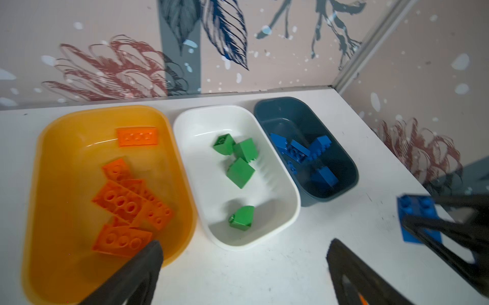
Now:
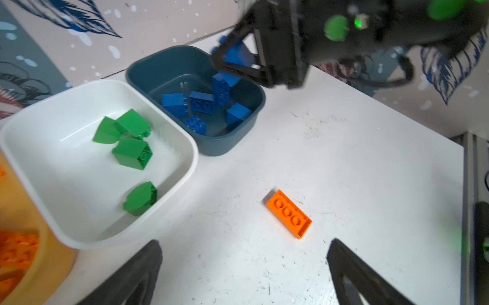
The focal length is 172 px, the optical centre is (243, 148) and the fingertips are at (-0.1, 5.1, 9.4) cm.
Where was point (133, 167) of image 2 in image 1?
[235, 183]
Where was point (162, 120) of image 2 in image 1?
[272, 157]
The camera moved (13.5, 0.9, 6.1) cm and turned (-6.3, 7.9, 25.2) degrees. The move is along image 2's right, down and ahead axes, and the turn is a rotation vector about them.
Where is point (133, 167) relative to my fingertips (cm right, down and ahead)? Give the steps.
Same point in image 1: (235, 183)
Lens distortion: small
Corrected for the turn = (235, 183) rotated by (6.3, -7.9, -25.2) degrees = (224, 170)
Disparity in x = 224 − 133 = 91 px
Pixels from centre = 224 − 243 = -19 px
Depth = (focal length × move right − pixels from centre × move ahead) / disparity = (172 × 13.5 − (-19) × 6.1) / 91 = (2322 − (-115.9)) / 91 = 2437.9 / 91 = 26.8 cm
Right of the camera ≈ -17.2 cm
Down from the camera ≈ 2.8 cm
Offset = (right, down, depth) − fingertips = (-17.2, 2.8, 26.8) − (-0.1, 5.1, 9.4) = (-17.1, -2.3, 17.4) cm
Between the fingers? no
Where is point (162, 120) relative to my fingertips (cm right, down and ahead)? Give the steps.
Same point in image 1: (272, 157)
Lens distortion: small
Corrected for the turn = (272, 157) rotated by (6.3, -7.9, -25.2) degrees = (246, 131)
Disparity in x = 246 − 162 = 84 px
Pixels from centre = 246 − 243 = 3 px
Depth = (focal length × move right − pixels from centre × move ahead) / disparity = (172 × 13.5 − 3 × 6.1) / 84 = (2322 − 18.3) / 84 = 2303.7 / 84 = 27.4 cm
Right of the camera ≈ -12.9 cm
Down from the camera ≈ -4.2 cm
Offset = (right, down, depth) − fingertips = (-12.9, -4.2, 27.4) − (-0.1, 5.1, 9.4) = (-12.8, -9.3, 18.0) cm
Between the fingers? no
